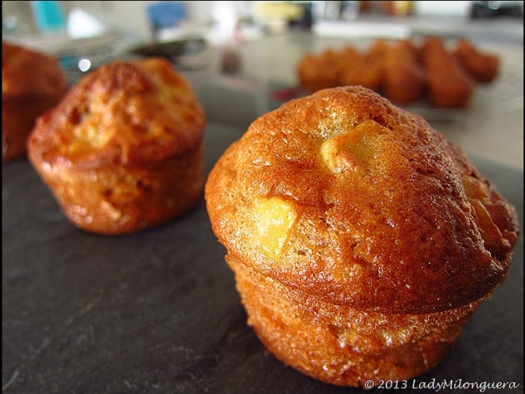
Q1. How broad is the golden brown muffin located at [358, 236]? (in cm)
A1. I'd estimate 7.0 cm.

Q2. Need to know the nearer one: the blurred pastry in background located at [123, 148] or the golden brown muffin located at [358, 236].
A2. I'd say the golden brown muffin.

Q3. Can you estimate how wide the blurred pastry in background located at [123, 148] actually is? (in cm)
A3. Roughly 6.4 cm.

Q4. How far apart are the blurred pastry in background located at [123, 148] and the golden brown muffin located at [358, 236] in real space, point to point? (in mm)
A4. Looks like 99 mm.

